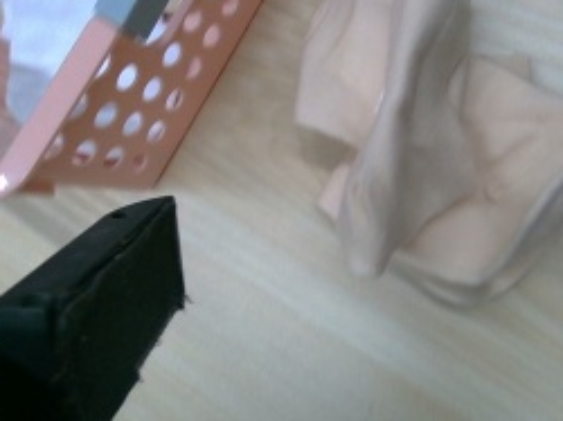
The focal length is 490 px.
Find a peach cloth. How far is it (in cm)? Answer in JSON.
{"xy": [449, 194], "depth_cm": 18.0}
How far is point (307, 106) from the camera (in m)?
0.193
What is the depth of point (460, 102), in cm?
18.5
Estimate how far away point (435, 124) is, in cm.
17.1
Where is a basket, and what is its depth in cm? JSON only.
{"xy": [97, 138], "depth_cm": 16.8}
